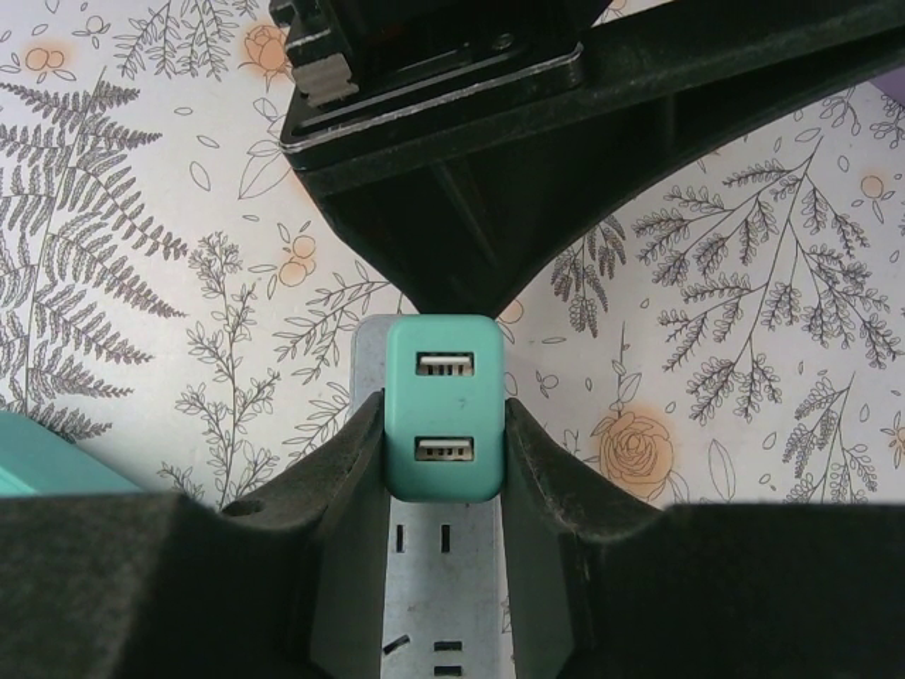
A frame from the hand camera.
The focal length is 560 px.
Prompt: Quick question, how long is the teal plug located at (444, 416)? Measure in cm. Just the number.
Response: 3.9

Prompt: What would you say the width of the teal plug located at (444, 416) is? Measure in cm. Just the number.
Response: 2.5

Prompt: How far back from the lens is the teal plug located at (444, 416)? Measure in cm. Just the number.
Response: 11.7

